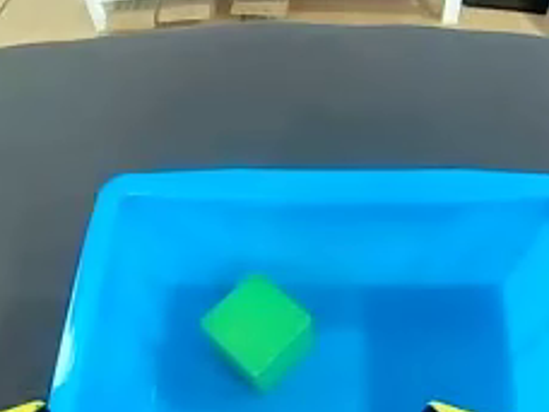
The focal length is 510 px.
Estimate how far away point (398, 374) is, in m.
0.192
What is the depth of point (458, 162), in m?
0.248
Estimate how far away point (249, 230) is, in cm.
17.9
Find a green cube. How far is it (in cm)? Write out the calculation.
Pixel: (256, 324)
Endpoints: (229, 360), (291, 298)
Size in the image = √((291 - 229)² + (360 - 298)²) = 88 px
Real size ≈ 3.2 cm
Distance = focal length × real size / size in the image = 510 × 3.2 / 88 = 18.5 cm
